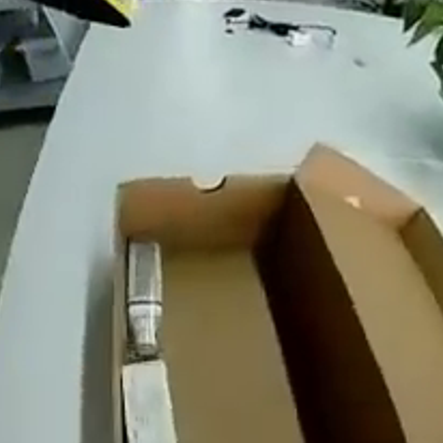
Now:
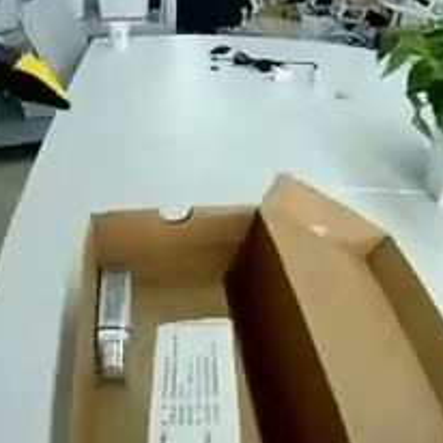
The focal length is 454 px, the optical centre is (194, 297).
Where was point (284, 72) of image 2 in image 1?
[302, 36]
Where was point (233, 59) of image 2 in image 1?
[248, 22]
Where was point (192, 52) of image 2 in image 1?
[206, 15]
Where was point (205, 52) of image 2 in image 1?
[219, 15]
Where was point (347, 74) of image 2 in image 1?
[364, 40]
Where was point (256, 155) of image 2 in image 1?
[278, 122]
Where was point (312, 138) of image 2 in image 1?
[335, 105]
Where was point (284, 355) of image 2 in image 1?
[325, 332]
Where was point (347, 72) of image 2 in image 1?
[364, 38]
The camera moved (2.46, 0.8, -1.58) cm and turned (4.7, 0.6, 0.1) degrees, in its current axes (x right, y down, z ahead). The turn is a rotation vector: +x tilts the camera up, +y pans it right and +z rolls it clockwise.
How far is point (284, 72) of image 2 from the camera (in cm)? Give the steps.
In image 1: (302, 36)
Lens distortion: too large to triangulate
Depth: about 100.9 cm
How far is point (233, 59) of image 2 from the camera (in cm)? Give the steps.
In image 1: (248, 22)
Lens distortion: too large to triangulate
Depth: about 114.6 cm
